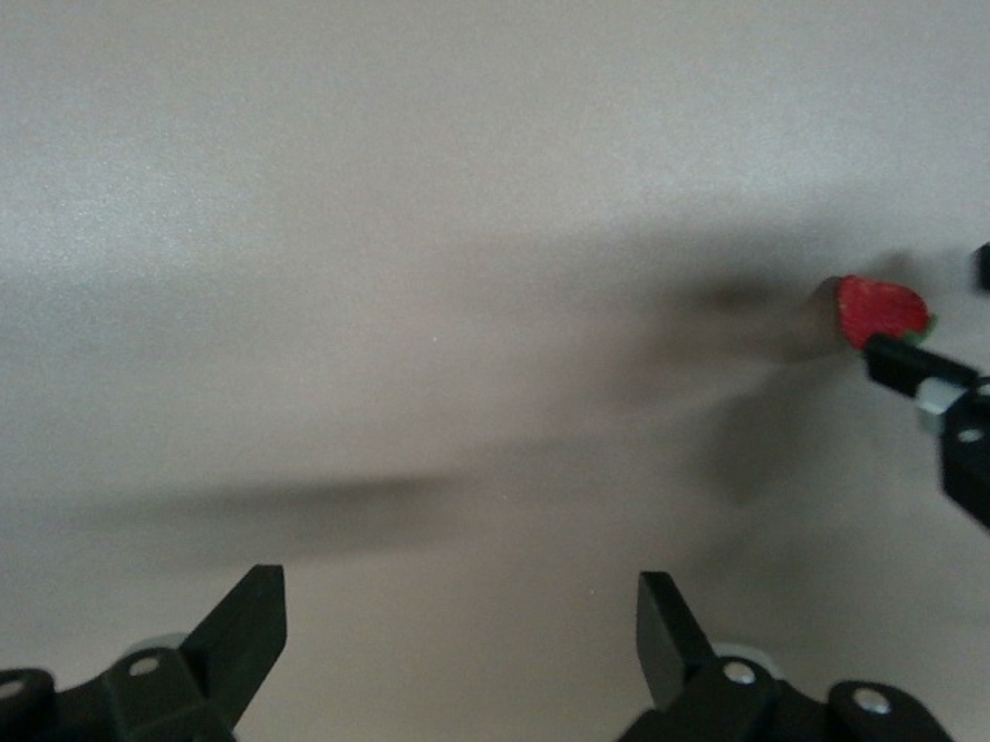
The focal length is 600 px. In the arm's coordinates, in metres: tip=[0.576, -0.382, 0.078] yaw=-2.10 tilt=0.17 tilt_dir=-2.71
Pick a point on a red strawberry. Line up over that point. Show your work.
Red strawberry: pixel (874, 308)
Spot straight below the gripper: (447, 495)
Gap right in the picture ≈ 0.168 m
Gap up in the picture ≈ 0.073 m
Picture right, in the arm's axes = (cos(yaw), sin(yaw)) = (cos(-2.10), sin(-2.10)) = (-0.505, -0.863)
Picture up, in the arm's axes = (-sin(yaw), cos(yaw)) = (0.863, -0.505)
Move = gap right × picture right + gap up × picture up = 0.168 × (-0.505, -0.863) + 0.073 × (0.863, -0.505) = (-0.022, -0.182) m
Target = tip + move = (0.576, -0.382) + (-0.022, -0.182) = (0.554, -0.564) m
Distance to move = √((-0.022)² + (-0.182)²) = 0.183 m
Lined up before the move (within 0.02 m)? 0.183 ≥ 0.02, so no
